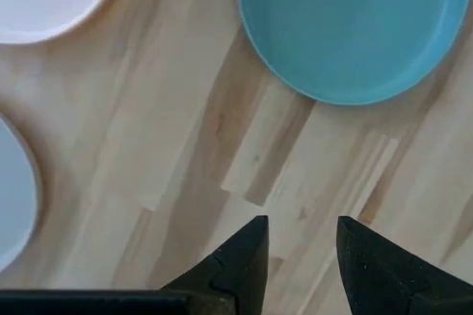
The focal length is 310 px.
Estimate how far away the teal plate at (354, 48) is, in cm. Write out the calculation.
Actual size ≈ 15.9 cm
Opposite edges: (257, 52), (446, 52)
Size in the image = 446 - 257 = 189 px
Distance = focal length · actual size / size in the image = 310 · 15.9 / 189 = 26.1 cm
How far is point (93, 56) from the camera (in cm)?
26.0
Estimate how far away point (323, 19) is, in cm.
26.4
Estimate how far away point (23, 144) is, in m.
0.266
